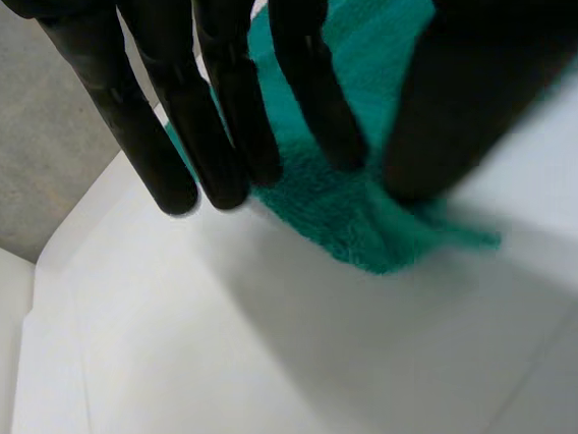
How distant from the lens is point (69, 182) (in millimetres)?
525

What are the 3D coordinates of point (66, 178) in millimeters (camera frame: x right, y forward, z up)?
(-294, 522, 51)

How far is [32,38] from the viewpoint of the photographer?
1.514 feet

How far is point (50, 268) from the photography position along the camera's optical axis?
455mm

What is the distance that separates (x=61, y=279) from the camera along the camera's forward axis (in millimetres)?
407

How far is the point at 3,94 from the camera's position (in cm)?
46.3

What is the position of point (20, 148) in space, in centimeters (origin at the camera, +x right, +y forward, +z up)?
(-33.1, 48.6, 8.5)

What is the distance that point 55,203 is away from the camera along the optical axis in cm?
52.2

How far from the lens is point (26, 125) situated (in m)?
0.483

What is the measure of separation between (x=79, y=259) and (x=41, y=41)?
0.891 feet

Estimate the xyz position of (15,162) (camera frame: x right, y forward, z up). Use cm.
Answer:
(-33.9, 48.8, 6.8)

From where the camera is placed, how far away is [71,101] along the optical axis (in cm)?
50.2

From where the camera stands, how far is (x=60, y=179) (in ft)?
1.700
